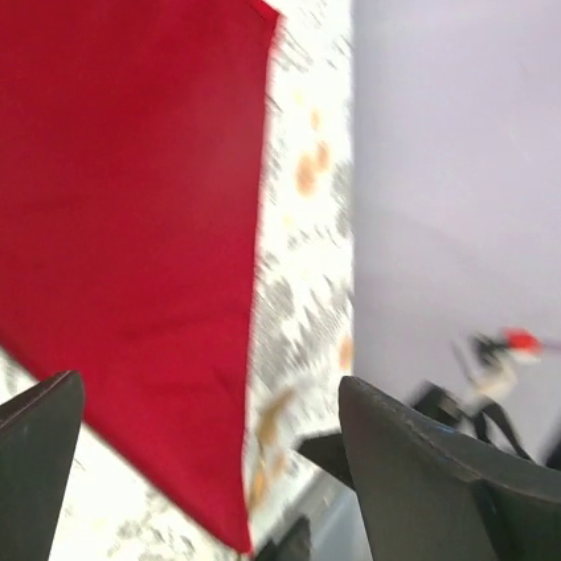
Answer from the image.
sideways offset the red napkin at <57, 155> vs gripper
A rough figure will do. Answer: Left by 8 cm.
How far from the camera would you say the red napkin at <57, 155> is? A rough figure will do. Answer: Approximately 27 cm.
